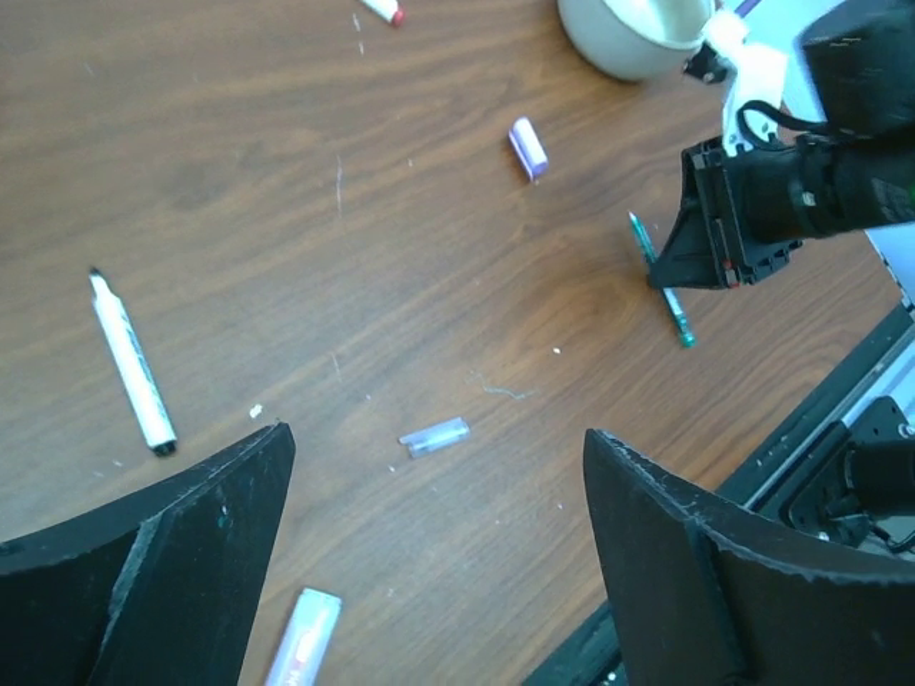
On the image's horizontal axis, does the pink marker at (302,639) fall left or right of the pink cap at (526,147)? -> left
Using the grey cap at (432,435) as the origin, is the pink cap at (526,147) up or down along the image's vertical axis? -> up
If someone slid the pink cap at (526,147) over to the pink marker at (302,639), would it travel up or down in the frame? -> down
Which side of the gripper jaws is the grey cap at (432,435) on in the image, right or left? -> left
Compared with the pink cap at (526,147), is the pink marker at (302,639) closer to the camera or farther from it? -> closer
